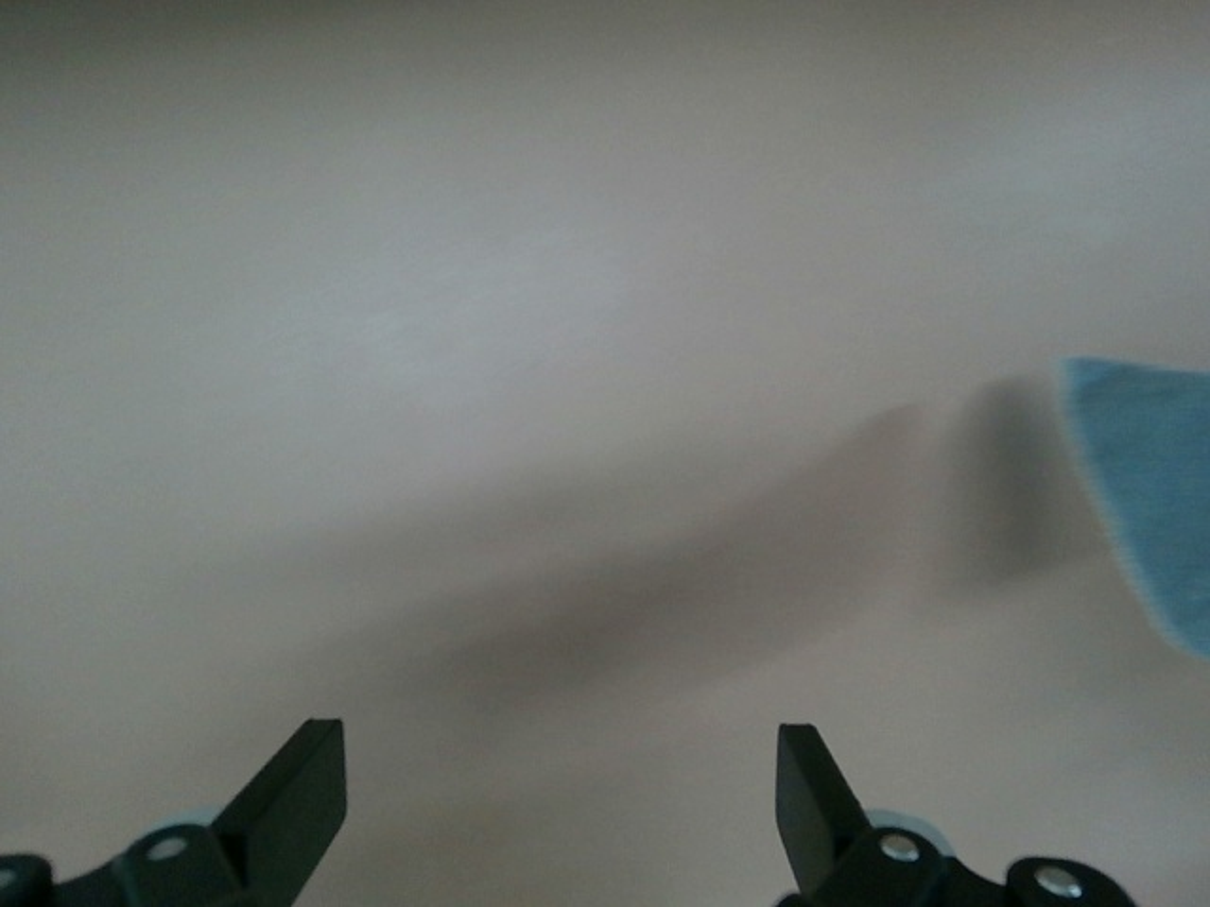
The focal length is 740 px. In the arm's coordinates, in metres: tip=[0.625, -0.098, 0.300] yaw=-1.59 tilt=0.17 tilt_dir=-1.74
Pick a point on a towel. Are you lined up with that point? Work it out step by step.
Towel: at (1137, 416)
Going straight down, the gripper lands at: (513, 505)
Offset right in the image ~ 0.360 m
Offset up in the image ~ 0.053 m
Image right, in the arm's axes = (cos(yaw), sin(yaw)) = (cos(-1.59), sin(-1.59)) = (-0.019, -1.000)
Image up, in the arm's axes = (-sin(yaw), cos(yaw)) = (1.000, -0.019)
Move = offset right * image right + offset up * image up = 0.360 * (-0.019, -1.000) + 0.053 * (1.000, -0.019) = (0.046, -0.361) m
Target = tip + move = (0.625, -0.098) + (0.046, -0.361) = (0.671, -0.459) m
Length of the move = sqrt(0.046**2 + (-0.361)**2) = 0.364 m
Lined up (within 0.02 m)? 0.364 >= 0.02, so no
